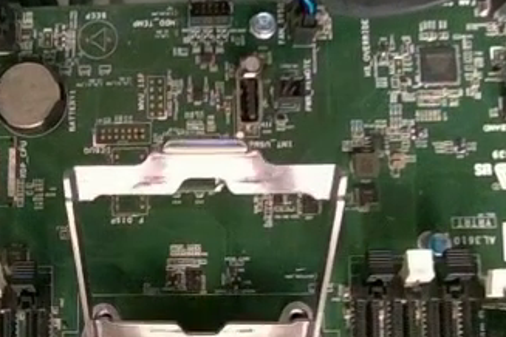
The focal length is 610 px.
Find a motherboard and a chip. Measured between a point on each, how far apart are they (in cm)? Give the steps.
Motherboard: at (435, 189), depth ≈ 17.8 cm
Chip: at (438, 57), depth ≈ 18.1 cm
Offset in the image plane ≈ 3.9 cm
Depth offset = 18.1 − 17.8 = 0.3 cm
Straight-line distance = √(offset in the image plane² + depth offset²) = √(3.9² + 0.3²) = 3.9 cm
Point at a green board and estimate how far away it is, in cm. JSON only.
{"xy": [393, 98], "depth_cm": 18.1}
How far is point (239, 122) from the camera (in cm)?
18.2
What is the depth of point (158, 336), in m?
0.17
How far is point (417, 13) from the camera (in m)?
0.18
